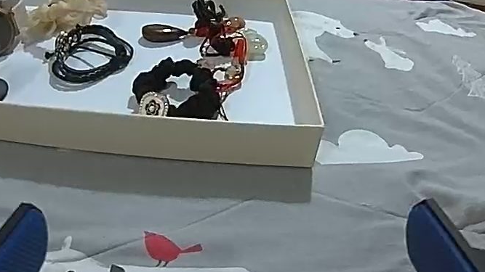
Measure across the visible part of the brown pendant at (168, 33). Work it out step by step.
Actual size ≈ 4.6 cm
Edge pixels: (142, 33), (192, 33)
Size in the image = 192 − 142 = 50 px
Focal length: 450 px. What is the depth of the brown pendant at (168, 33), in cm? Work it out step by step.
Distance from the camera = focal length × actual size ÷ size in the image = 450 × 4.6 ÷ 50 = 41.4 cm
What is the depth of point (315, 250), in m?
0.225
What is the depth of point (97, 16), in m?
0.398
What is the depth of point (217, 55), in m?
0.390
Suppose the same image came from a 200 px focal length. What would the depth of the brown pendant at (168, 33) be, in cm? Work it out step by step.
Distance from the camera = focal length × actual size ÷ size in the image = 200 × 4.6 ÷ 50 = 18.4 cm
